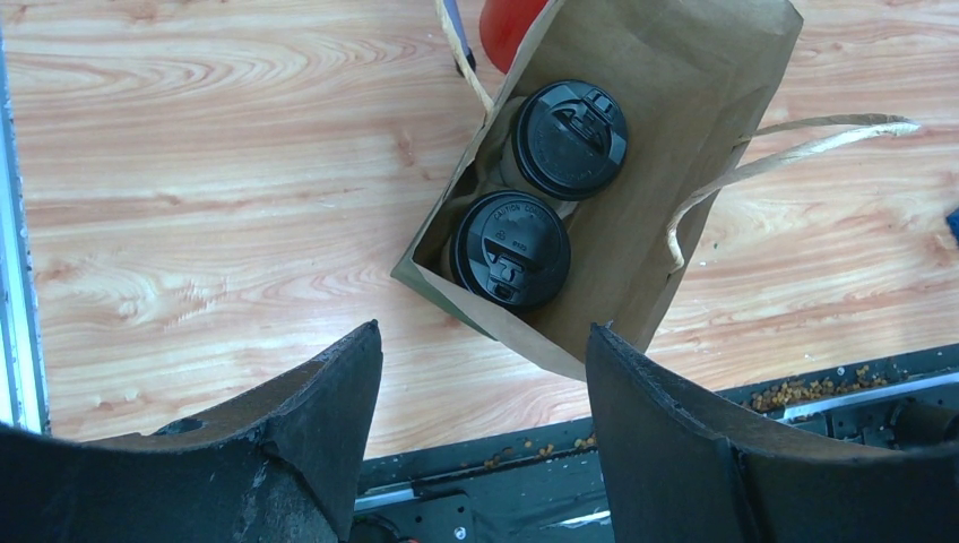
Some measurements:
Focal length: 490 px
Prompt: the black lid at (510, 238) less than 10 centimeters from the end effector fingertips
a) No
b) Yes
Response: a

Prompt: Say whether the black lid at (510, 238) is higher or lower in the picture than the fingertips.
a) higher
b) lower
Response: a

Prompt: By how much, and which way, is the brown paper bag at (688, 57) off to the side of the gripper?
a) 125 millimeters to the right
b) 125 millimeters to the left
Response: a

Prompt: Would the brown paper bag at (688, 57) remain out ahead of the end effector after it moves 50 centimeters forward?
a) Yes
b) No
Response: b

